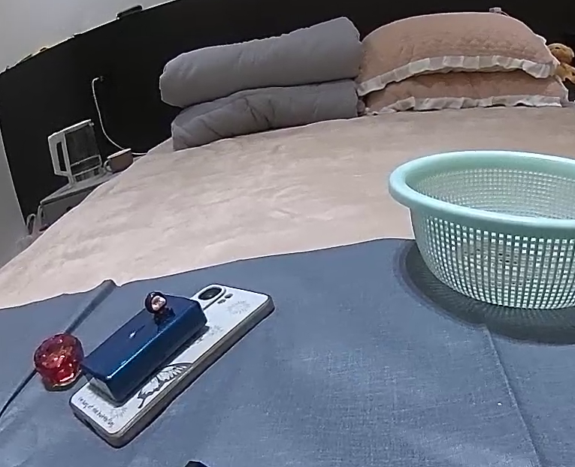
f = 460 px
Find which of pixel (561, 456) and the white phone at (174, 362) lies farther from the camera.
I'd go with the white phone at (174, 362).

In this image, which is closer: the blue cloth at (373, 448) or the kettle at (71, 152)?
Going with the blue cloth.

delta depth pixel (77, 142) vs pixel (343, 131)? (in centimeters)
Looks like 54.1 centimetres.

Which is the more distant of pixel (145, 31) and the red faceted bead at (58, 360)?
That would be pixel (145, 31).

